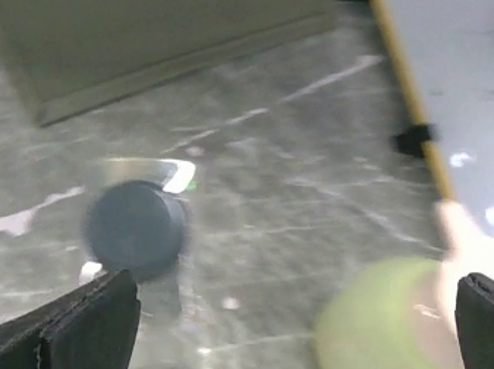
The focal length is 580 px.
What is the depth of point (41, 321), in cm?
10.3
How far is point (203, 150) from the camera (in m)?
0.412
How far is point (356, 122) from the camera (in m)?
0.447
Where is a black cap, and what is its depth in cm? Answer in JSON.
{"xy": [137, 224], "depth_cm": 20.0}
